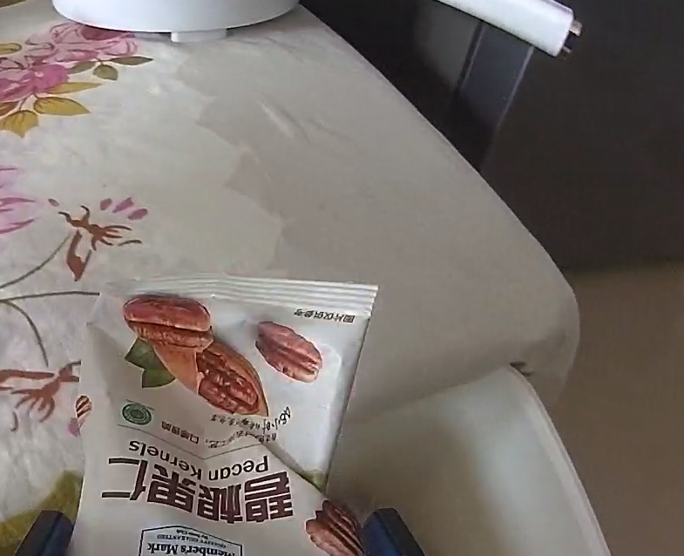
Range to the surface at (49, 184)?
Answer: 0.26 m
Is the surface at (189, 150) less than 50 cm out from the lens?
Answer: yes
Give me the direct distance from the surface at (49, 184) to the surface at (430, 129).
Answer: 0.24 m
